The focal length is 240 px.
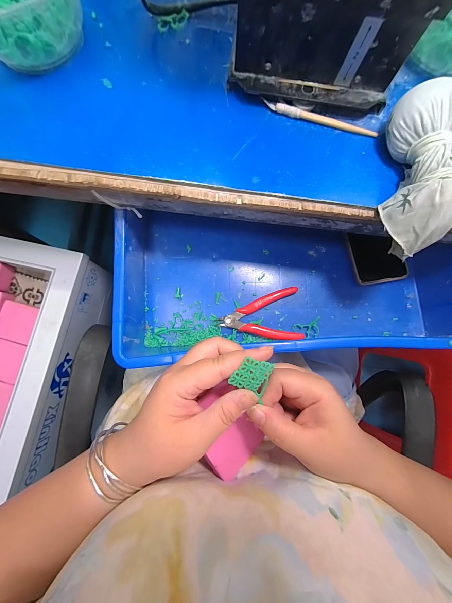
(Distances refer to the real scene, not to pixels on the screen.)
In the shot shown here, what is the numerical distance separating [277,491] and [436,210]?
0.26 metres

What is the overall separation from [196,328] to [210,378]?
0.611ft

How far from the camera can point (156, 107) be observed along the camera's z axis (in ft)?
0.80

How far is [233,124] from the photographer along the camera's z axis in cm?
24.6

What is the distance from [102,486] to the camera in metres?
0.18

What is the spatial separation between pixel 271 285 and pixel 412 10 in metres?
0.27

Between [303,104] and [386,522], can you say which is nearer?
[386,522]

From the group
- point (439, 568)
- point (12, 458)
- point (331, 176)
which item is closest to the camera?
point (439, 568)

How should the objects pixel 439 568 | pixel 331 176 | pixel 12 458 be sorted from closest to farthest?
pixel 439 568, pixel 331 176, pixel 12 458

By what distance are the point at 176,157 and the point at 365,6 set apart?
0.18 m

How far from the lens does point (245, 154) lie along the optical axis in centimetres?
24.1

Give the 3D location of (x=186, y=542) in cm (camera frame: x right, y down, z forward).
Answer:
(-2.3, 14.0, 14.2)

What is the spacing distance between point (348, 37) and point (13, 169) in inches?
12.57

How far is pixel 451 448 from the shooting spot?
48.2cm

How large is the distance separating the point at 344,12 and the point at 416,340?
0.31m

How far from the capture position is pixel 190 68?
0.26 m

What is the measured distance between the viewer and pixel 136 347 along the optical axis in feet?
1.06

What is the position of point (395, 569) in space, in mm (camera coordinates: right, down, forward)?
(96, 152, 138)

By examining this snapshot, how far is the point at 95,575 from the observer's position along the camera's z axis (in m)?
0.13

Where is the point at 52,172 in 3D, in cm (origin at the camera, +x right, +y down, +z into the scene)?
(-16.7, -12.4, 23.5)

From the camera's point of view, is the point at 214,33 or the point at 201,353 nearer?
the point at 201,353

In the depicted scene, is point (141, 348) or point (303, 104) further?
point (141, 348)

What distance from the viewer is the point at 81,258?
0.38 metres
